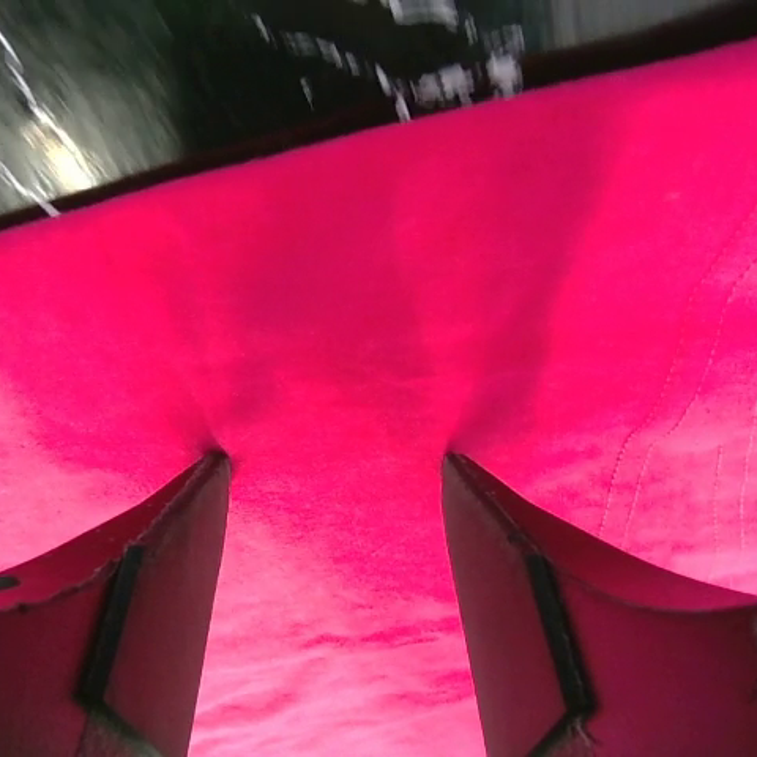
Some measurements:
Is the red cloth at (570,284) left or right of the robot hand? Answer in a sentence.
The red cloth lies to the gripper's right.
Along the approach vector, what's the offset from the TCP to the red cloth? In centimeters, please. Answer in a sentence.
To be level with the red cloth, the gripper must still advance 1.0 centimeters.
